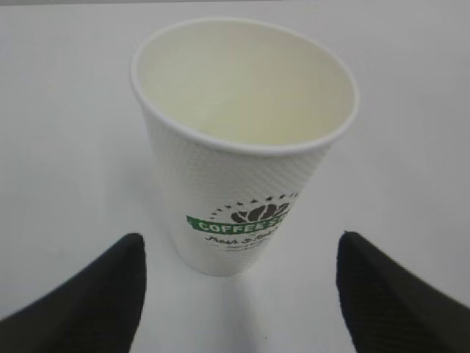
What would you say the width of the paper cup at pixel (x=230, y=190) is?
Roughly 83 millimeters.
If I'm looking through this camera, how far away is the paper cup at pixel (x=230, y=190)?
Roughly 134 millimeters.
